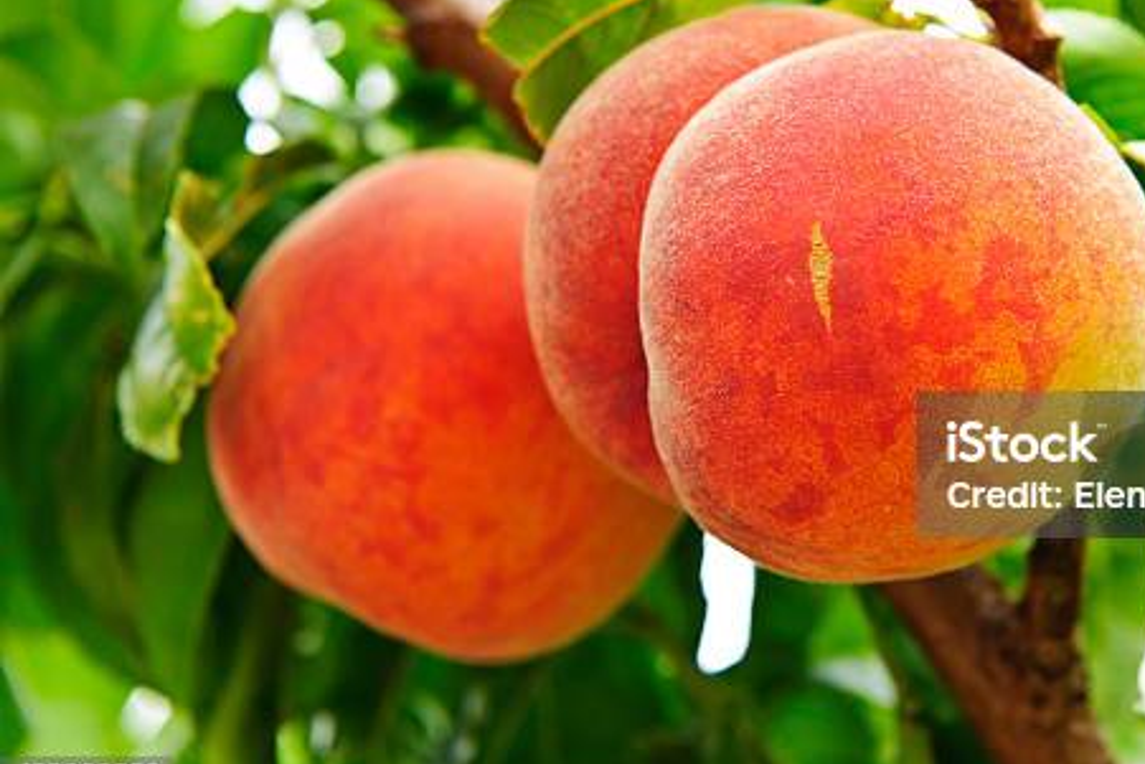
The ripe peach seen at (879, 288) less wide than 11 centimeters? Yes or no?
Yes.

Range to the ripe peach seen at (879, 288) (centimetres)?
34.5 centimeters.

